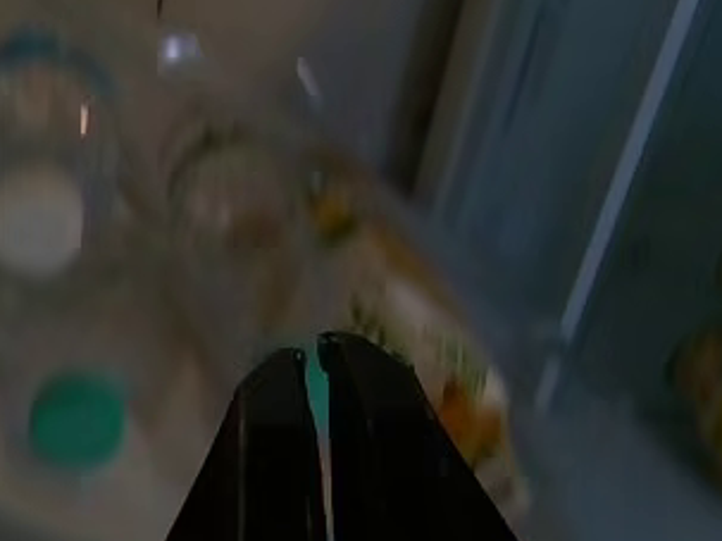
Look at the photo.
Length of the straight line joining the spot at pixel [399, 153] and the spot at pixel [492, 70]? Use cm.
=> Roughly 13.9 cm
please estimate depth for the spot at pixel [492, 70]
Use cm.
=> Roughly 80.3 cm
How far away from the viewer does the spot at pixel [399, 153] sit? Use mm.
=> Roughly 908 mm
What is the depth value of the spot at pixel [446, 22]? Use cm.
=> Roughly 85.1 cm
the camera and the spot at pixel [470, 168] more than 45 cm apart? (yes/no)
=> Yes
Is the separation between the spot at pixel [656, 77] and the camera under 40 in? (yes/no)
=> Yes
